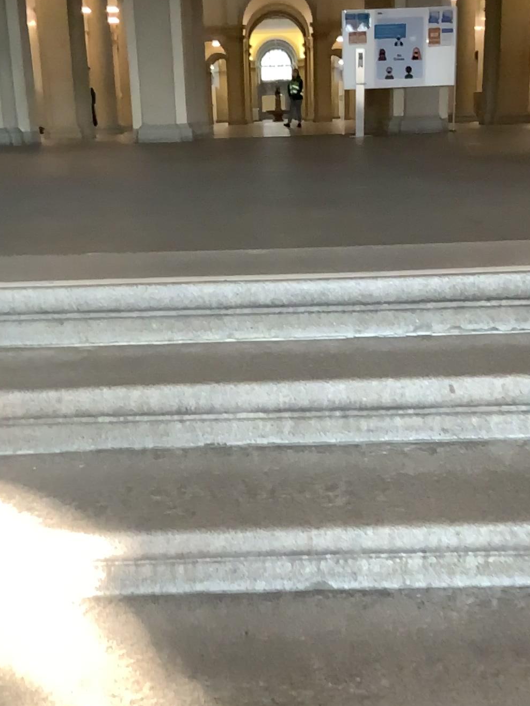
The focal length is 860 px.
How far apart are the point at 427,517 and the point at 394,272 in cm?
70

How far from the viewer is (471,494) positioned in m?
1.51

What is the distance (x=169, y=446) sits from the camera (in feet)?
5.63

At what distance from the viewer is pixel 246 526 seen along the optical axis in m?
1.44

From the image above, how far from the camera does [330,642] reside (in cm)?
135

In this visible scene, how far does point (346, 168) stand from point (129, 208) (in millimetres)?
1552

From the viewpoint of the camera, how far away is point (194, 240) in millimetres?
2504

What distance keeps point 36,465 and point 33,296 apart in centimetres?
46

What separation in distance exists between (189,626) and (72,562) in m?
0.25

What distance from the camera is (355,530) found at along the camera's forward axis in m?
1.43

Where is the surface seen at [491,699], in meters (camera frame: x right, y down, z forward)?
(0.32, 0.49, 1.23)

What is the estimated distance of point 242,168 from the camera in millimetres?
4548

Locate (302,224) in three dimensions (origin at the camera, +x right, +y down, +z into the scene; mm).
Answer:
(121, -413, 2758)

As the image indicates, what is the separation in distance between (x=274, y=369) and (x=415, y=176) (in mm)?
2498

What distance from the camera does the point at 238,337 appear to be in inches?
75.7

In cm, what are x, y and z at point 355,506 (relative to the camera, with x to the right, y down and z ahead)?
(16, 26, 148)

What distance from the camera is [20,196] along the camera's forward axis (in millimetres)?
3775

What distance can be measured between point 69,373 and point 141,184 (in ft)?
8.02
